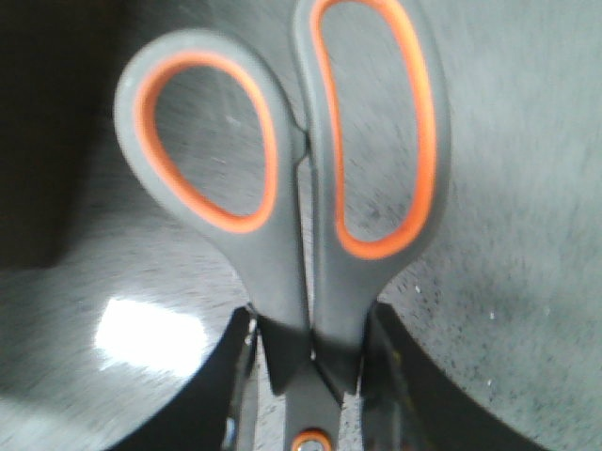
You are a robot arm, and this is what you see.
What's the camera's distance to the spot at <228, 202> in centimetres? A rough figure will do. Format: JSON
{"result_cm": 29}
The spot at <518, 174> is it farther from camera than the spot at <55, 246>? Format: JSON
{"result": true}
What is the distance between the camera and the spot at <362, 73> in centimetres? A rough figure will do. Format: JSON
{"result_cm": 31}
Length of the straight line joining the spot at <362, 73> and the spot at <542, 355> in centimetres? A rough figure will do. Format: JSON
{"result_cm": 22}
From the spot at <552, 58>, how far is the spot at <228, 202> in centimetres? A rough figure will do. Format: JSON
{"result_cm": 25}
